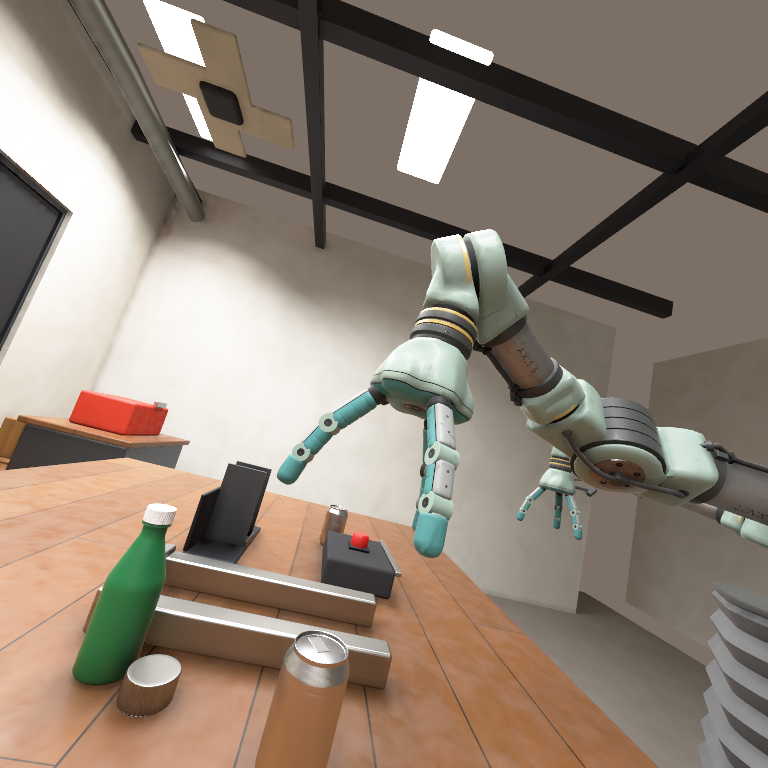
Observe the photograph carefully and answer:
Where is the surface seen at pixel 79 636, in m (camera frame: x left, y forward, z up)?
(0.377, 0.437, -0.313)

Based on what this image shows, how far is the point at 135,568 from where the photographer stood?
396 mm

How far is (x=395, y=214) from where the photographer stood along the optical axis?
10.780 ft

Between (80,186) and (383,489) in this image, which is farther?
(383,489)

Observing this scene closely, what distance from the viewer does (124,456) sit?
7.261 ft

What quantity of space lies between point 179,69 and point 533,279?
327.5cm

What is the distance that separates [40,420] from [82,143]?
2.066 m

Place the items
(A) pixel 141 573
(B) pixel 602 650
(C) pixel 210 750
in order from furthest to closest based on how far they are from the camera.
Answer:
(B) pixel 602 650
(A) pixel 141 573
(C) pixel 210 750

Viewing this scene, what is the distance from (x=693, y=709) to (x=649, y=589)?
2704 millimetres

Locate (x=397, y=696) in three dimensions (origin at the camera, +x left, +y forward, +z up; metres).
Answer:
(-0.018, 0.481, -0.426)

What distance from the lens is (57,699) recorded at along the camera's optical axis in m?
0.347

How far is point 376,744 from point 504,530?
12.835 feet

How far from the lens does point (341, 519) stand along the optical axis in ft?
3.442

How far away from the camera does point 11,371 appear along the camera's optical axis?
257.0cm

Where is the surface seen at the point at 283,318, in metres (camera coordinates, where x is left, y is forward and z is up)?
(1.094, 3.837, 0.713)

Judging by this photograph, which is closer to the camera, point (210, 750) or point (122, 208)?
point (210, 750)

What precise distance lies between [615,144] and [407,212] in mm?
1694

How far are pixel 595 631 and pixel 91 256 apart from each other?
5.790 m

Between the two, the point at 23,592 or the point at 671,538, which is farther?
the point at 671,538

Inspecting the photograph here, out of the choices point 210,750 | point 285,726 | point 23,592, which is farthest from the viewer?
point 23,592

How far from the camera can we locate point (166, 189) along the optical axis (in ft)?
12.145

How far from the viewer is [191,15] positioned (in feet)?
6.921

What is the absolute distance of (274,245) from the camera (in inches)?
155.20
